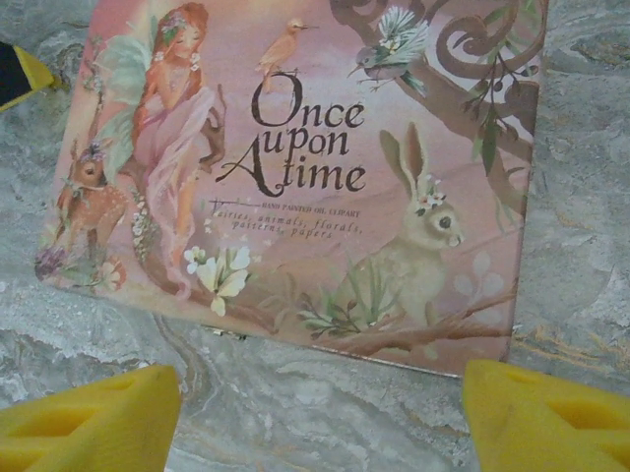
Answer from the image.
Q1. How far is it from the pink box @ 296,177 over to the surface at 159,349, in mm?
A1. 190 millimetres

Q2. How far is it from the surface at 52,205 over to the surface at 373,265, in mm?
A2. 186 millimetres

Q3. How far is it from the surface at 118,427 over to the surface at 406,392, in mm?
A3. 189 millimetres

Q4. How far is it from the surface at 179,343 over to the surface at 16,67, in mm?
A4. 267 millimetres

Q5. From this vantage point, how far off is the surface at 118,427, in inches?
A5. 2.7 inches

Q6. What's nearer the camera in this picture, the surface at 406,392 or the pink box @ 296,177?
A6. the pink box @ 296,177

